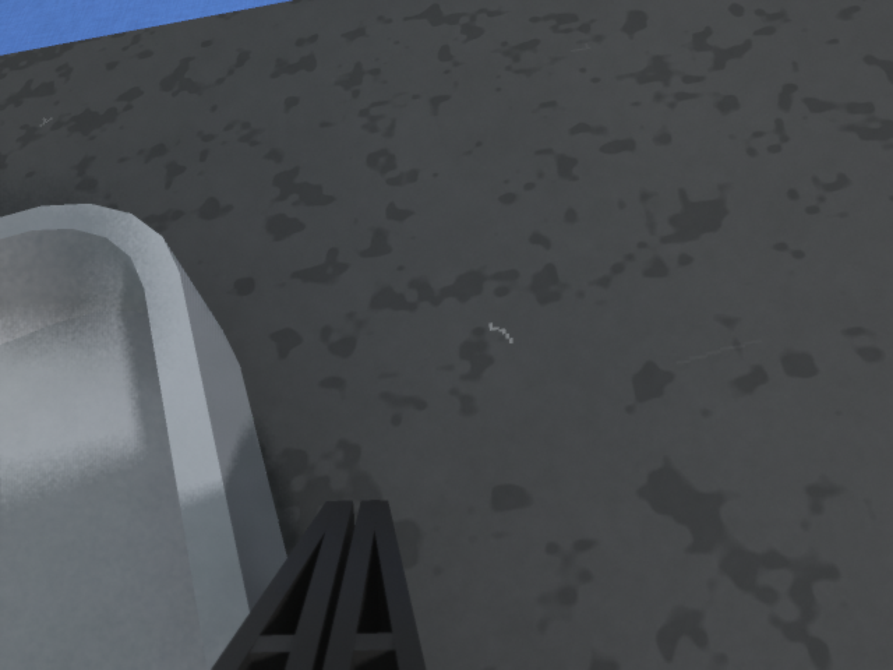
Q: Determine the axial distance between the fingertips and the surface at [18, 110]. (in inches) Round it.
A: 6
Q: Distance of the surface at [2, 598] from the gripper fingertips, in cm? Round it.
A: 8
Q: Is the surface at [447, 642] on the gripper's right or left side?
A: right
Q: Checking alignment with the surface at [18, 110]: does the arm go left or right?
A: left
